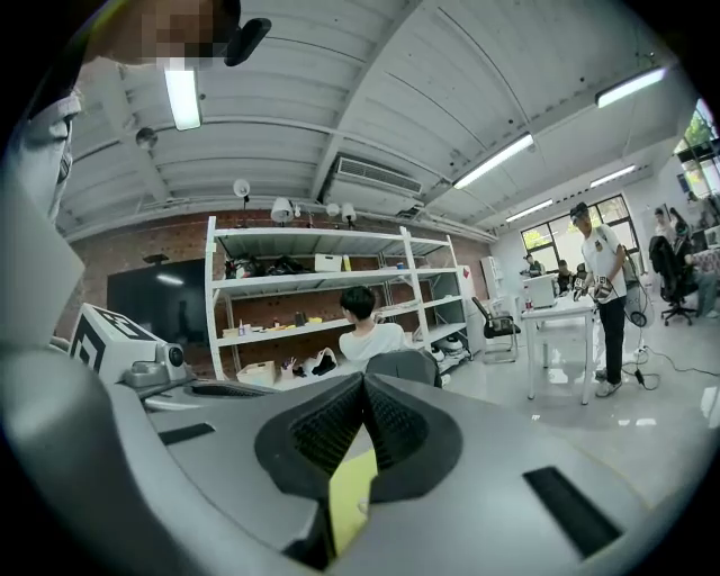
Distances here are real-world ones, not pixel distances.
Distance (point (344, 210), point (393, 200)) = 3.4 feet
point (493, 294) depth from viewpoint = 14.7 feet
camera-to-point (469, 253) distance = 14.6 feet
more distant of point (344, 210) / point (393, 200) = point (393, 200)
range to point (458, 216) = 13.1 feet
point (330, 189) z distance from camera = 6.5 feet
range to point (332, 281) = 6.0 feet
